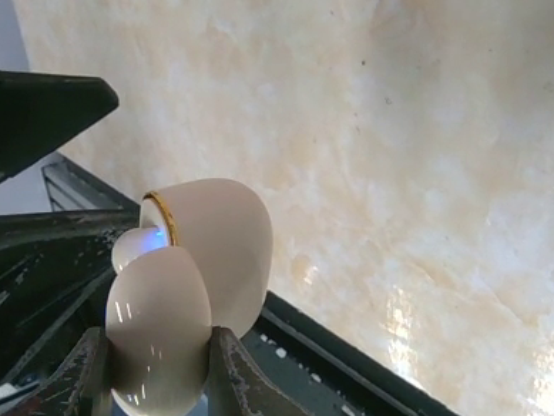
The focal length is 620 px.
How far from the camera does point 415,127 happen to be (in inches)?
9.76

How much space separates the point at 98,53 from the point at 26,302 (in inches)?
13.64

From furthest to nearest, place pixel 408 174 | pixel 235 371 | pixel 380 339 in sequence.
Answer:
pixel 380 339 > pixel 408 174 > pixel 235 371

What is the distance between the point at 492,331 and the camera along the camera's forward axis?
0.816 feet

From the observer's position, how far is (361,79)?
263mm

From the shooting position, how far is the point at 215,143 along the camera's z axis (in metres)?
0.380

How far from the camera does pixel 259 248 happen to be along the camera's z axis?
15.1 centimetres

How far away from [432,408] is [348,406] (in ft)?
0.219

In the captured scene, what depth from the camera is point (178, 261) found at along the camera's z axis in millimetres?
125

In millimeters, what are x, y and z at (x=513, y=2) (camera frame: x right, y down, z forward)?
(69, -61, 201)

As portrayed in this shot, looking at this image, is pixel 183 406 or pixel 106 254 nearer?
pixel 183 406

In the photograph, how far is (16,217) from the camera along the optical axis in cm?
16.8

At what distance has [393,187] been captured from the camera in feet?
0.879

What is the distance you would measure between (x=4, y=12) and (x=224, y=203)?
0.664m

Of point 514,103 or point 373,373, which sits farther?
point 373,373

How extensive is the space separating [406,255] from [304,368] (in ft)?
0.446

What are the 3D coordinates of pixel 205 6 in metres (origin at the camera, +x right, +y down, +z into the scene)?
(-0.040, -0.109, 0.339)
